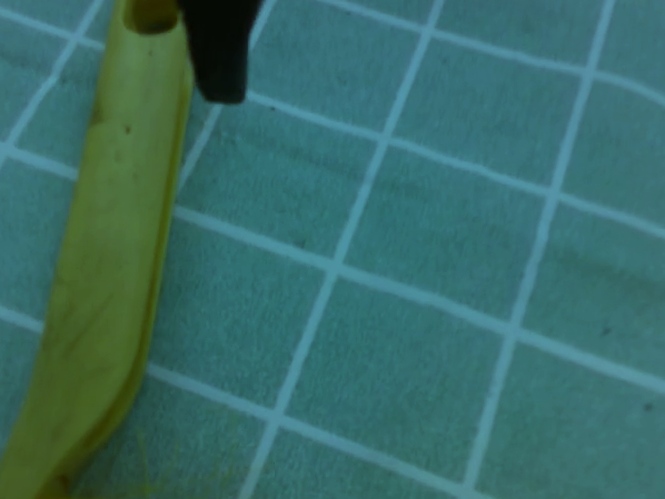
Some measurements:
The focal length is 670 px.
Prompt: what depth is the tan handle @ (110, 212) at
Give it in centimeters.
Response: 15.9 cm.

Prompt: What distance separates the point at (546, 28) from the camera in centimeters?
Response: 19.5 cm.

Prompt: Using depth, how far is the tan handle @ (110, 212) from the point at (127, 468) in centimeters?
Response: 5.9 cm.

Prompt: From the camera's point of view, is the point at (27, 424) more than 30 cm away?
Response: No.

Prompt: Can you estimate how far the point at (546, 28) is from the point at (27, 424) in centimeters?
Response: 17.0 cm.

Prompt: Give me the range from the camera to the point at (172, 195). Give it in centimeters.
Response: 16.9 cm.

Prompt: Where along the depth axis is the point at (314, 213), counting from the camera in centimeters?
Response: 17.7 cm.

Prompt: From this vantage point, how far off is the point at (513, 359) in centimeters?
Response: 16.4 cm.

